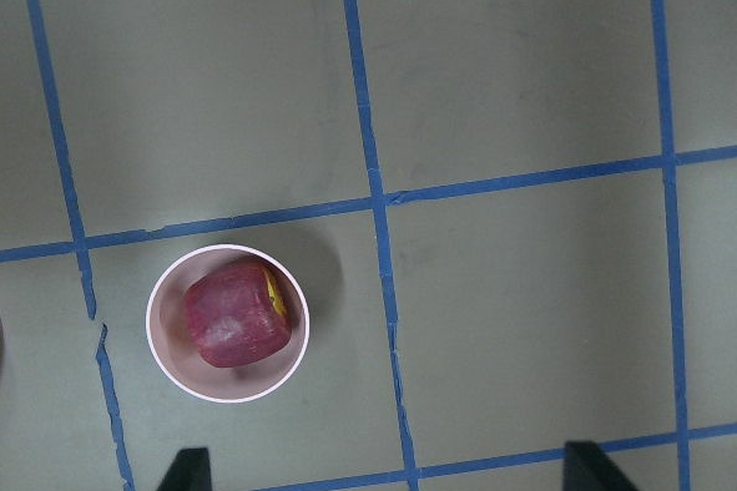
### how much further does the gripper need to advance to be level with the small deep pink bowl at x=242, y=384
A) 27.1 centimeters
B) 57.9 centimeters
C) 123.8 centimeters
A) 27.1 centimeters

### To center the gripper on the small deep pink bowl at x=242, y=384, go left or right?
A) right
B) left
B) left

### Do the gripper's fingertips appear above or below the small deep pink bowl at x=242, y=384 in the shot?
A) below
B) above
A) below

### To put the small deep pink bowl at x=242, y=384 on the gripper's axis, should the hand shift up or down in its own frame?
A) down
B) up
A) down

